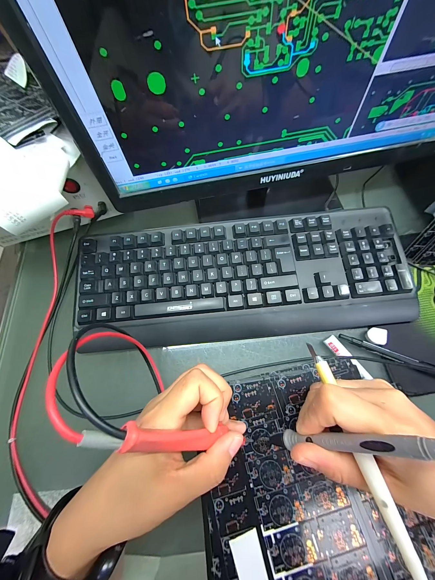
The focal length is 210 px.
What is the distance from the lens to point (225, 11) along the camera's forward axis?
155 mm

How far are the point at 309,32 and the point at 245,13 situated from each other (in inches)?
2.19

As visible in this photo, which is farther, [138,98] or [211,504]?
[138,98]

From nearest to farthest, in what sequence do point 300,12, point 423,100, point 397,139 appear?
point 300,12, point 423,100, point 397,139

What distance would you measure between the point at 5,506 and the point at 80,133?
418mm

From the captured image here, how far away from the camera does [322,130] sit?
238 millimetres

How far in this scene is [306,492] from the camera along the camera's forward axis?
174mm

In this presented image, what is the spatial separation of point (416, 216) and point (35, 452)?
62.0cm

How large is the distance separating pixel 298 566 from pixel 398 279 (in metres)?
0.297

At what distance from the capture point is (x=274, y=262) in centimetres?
27.4

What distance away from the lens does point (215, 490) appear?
6.97 inches

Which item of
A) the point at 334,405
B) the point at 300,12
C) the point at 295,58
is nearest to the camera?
the point at 334,405

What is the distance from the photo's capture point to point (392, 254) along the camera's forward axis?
28.3 cm

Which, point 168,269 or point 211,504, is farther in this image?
point 168,269

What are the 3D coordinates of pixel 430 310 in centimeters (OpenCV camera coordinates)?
(28.7, 2.8, 28.2)

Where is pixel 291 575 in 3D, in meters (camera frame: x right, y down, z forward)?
(0.055, 0.214, 0.156)

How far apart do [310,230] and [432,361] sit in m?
0.221

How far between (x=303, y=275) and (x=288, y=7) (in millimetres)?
235

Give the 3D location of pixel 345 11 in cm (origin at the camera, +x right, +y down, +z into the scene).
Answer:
(10.1, -21.9, 16.4)

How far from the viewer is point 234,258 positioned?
0.908ft

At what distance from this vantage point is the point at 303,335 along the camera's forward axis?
0.904ft

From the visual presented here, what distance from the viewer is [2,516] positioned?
237 mm
